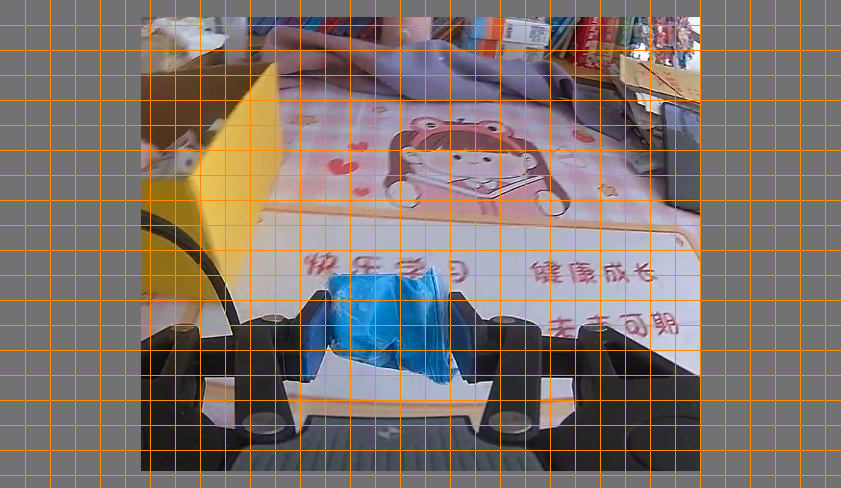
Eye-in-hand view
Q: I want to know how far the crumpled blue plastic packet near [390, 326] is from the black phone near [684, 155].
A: That's roughly 0.538 m.
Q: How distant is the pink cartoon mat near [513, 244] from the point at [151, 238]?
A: About 0.313 m, straight-line.
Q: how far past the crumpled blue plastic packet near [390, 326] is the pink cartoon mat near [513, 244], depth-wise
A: Roughly 0.264 m.
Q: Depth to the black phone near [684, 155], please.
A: Close to 0.486 m.
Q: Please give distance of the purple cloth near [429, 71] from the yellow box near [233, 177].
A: Close to 0.381 m.
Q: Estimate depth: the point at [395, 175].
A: About 0.458 m from the camera.
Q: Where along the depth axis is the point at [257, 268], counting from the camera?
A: Somewhere near 0.337 m.
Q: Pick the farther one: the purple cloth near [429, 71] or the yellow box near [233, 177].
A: The farther one is the purple cloth.
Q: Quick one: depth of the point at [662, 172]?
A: I'd estimate 0.534 m.
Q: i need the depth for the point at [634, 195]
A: Roughly 0.482 m.
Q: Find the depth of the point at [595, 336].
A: Estimated at 0.090 m.
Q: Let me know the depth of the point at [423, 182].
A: About 0.454 m.
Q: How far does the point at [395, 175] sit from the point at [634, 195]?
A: Around 0.304 m, point to point.
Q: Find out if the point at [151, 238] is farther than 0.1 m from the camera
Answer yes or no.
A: Yes
